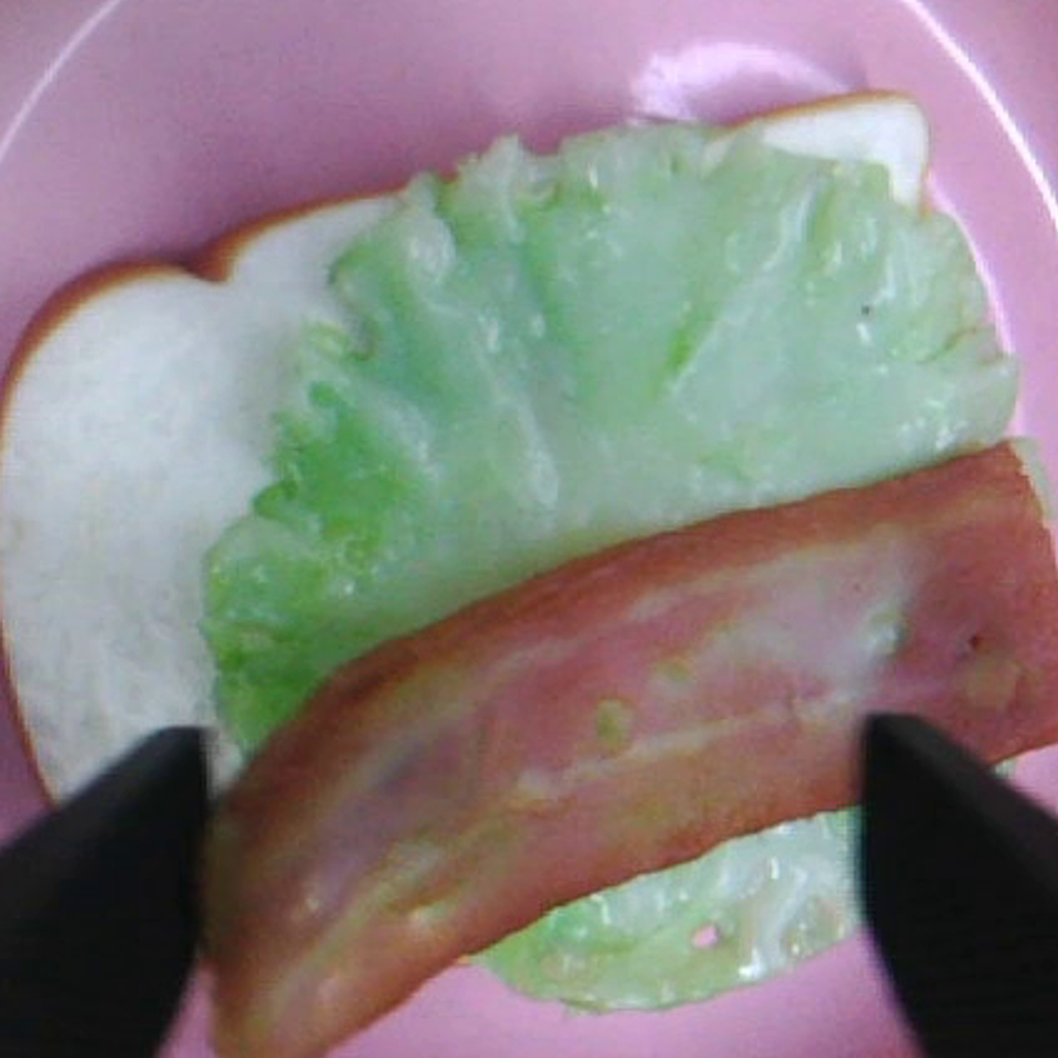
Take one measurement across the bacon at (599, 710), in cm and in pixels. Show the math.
Real size ≈ 3.9 cm
Opposite edges: (538, 575), (669, 865)
Apparent size = √((669 − 538)² + (865 − 575)²) = 318 px
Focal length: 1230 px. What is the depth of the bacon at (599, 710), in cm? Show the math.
Depth = focal length × real size ÷ apparent size = 1230 × 3.9 ÷ 318 = 15.1 cm
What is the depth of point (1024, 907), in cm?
8.8
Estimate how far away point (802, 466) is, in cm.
16.4
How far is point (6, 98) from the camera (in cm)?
14.8
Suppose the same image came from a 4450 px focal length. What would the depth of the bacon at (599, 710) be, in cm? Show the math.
Depth = focal length × real size ÷ apparent size = 4450 × 3.9 ÷ 318 = 54.6 cm
